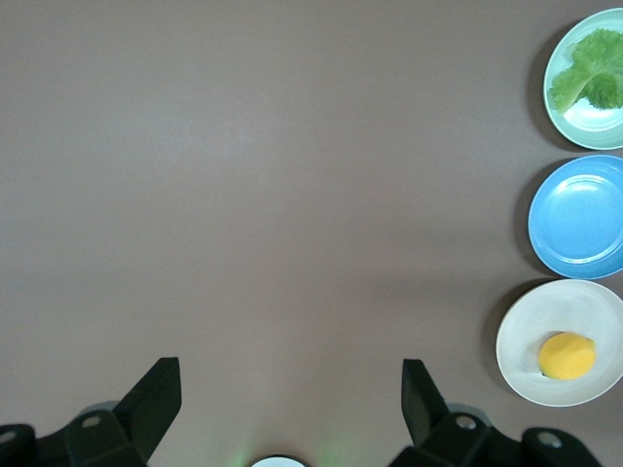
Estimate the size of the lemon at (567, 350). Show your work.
Physical size ≈ 7.6 cm
Edge pixels: (567, 332), (567, 379)
Apparent size = 379 - 332 = 47 px
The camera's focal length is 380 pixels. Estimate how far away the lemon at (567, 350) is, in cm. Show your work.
Depth = focal length × physical size / apparent size = 380 × 7.6 / 47 = 61.4 cm
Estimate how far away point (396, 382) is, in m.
0.67
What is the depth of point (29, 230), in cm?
64.2
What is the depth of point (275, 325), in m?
0.66
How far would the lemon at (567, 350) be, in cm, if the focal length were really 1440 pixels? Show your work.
Depth = focal length × physical size / apparent size = 1440 × 7.6 / 47 = 232.9 cm
